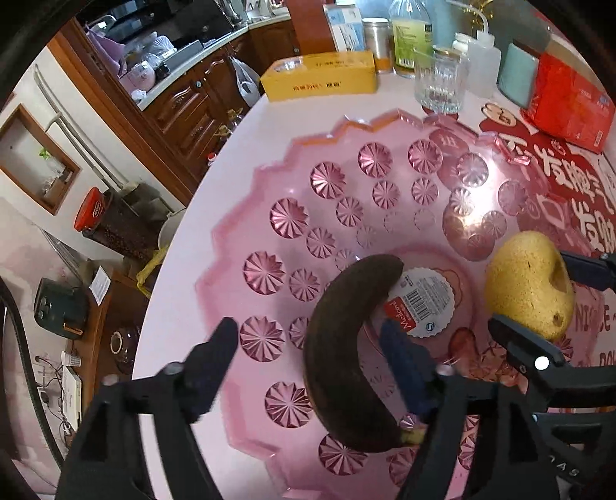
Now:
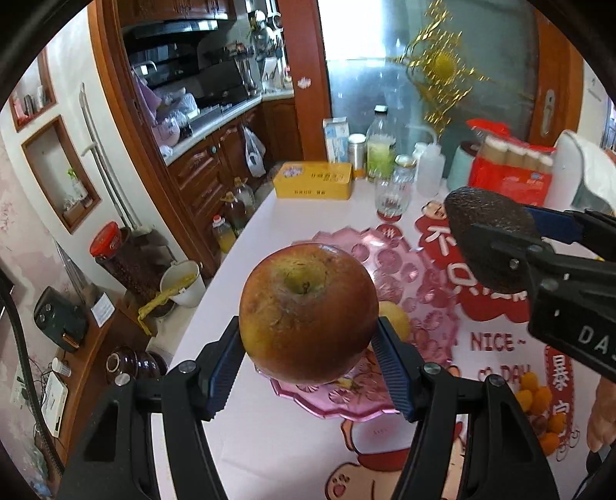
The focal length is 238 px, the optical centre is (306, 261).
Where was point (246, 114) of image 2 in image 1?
[232, 44]
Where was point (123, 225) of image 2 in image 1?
[107, 188]
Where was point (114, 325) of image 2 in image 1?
[115, 298]
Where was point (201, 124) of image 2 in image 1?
[178, 60]
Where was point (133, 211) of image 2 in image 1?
[117, 170]
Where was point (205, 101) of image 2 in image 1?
[183, 41]
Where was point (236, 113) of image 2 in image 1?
[219, 43]
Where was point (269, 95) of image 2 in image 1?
[257, 23]
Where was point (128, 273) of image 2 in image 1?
[119, 238]
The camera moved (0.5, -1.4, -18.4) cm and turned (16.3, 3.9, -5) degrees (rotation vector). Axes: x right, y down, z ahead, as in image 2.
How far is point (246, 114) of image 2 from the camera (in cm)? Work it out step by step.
Same point in image 1: (232, 44)
Lens distortion: too large to triangulate
Estimated depth ≈ 155.8 cm
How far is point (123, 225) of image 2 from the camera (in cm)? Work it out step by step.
Same point in image 1: (107, 188)
Lens distortion: too large to triangulate
Estimated depth ≈ 99.5 cm
